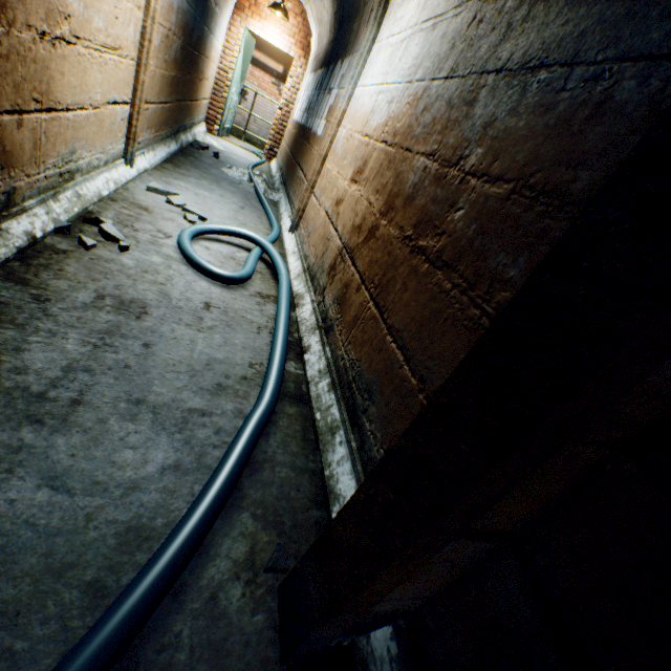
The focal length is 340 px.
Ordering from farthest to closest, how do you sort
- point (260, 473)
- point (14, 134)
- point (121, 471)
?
point (14, 134), point (260, 473), point (121, 471)

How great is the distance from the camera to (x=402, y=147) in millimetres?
1824

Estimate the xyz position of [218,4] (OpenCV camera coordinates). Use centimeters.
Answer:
(-182, -515, 522)

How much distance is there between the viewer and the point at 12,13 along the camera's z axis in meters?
1.32

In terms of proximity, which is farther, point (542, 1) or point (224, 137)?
point (224, 137)

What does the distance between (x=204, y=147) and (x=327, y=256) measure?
4834mm

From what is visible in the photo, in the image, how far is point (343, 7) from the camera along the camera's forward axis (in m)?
4.42

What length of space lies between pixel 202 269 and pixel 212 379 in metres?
1.01

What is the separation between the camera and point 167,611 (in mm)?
874

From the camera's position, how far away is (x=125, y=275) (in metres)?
1.96

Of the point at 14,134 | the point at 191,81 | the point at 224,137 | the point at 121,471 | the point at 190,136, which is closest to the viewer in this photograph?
the point at 121,471

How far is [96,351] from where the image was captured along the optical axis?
1.43 meters

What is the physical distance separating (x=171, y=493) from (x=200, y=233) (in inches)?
86.2

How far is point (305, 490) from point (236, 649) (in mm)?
530

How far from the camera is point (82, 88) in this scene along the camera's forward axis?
6.56 ft

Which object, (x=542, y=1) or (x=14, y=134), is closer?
(x=542, y=1)

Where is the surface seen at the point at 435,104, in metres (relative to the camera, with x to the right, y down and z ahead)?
(0.48, -1.11, 1.61)

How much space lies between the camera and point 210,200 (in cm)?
377

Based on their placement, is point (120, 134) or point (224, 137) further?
point (224, 137)

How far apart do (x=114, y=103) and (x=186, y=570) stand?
312 centimetres

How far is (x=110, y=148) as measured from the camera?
2.69 metres

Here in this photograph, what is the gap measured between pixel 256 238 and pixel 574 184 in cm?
257

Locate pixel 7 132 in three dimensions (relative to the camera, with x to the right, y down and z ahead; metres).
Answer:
(-1.46, -0.90, 1.49)
